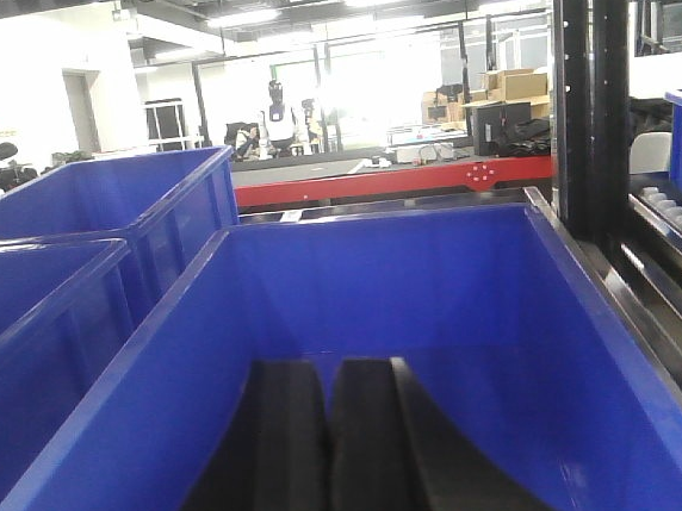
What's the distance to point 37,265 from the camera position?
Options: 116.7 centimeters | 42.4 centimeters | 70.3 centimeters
70.3 centimeters
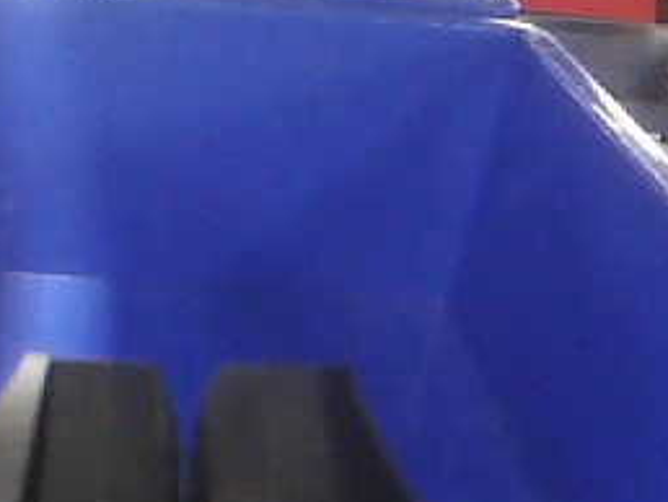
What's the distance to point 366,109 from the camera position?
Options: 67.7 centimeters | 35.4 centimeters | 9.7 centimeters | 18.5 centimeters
67.7 centimeters
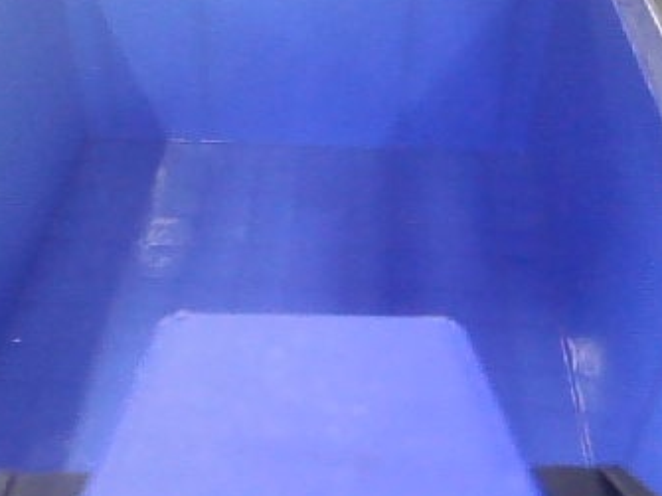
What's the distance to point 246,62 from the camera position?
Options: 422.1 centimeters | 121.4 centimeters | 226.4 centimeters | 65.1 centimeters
65.1 centimeters
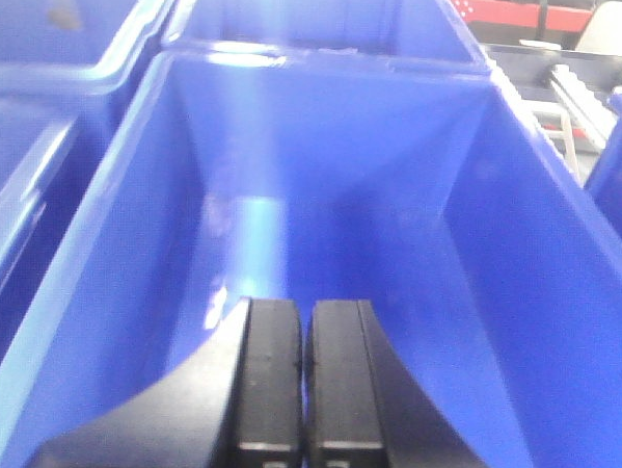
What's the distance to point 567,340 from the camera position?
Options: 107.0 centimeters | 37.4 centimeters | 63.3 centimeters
37.4 centimeters
